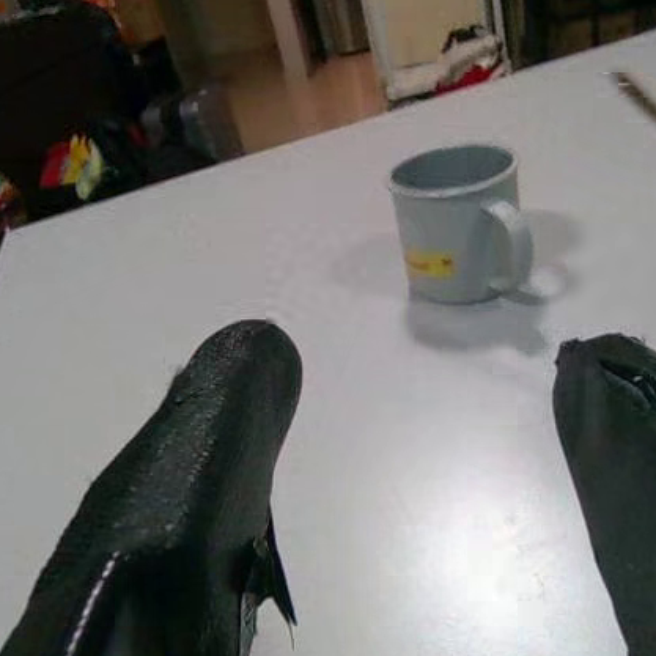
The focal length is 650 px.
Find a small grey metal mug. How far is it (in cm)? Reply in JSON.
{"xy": [460, 221], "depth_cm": 36.6}
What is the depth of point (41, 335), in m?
0.48
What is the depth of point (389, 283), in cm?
44.3
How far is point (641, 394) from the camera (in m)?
0.08
